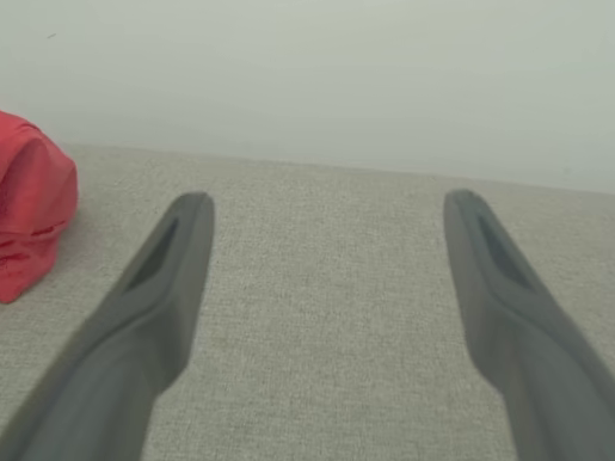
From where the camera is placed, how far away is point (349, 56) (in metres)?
0.603

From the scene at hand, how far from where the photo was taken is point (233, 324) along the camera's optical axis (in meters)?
0.310

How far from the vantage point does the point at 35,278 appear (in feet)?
1.072

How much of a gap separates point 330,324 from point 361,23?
38.0 centimetres

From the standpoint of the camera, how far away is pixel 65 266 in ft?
1.128

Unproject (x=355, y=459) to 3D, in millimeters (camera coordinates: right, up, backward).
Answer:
(19, -94, -250)

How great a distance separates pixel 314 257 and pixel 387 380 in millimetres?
103

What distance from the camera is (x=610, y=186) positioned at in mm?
657

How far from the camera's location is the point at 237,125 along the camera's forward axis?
65.7 centimetres

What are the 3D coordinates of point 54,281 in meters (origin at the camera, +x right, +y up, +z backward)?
(-0.139, -0.027, -0.332)

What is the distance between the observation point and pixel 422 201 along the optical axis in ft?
1.461

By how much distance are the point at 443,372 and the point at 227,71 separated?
1.448 feet

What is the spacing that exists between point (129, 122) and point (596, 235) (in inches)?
19.78

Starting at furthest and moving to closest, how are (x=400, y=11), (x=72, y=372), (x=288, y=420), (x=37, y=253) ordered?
(x=400, y=11), (x=37, y=253), (x=288, y=420), (x=72, y=372)

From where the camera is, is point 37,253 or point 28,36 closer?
point 37,253

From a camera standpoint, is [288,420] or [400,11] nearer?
[288,420]

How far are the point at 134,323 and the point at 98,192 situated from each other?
1.209 ft

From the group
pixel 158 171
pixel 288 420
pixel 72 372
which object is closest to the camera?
pixel 72 372

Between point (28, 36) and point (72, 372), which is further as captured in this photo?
point (28, 36)

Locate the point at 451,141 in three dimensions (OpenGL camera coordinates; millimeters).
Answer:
(161, 100, -644)

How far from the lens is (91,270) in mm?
343

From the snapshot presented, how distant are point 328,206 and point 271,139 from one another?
25.6 centimetres

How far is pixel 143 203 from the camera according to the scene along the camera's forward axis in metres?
0.413
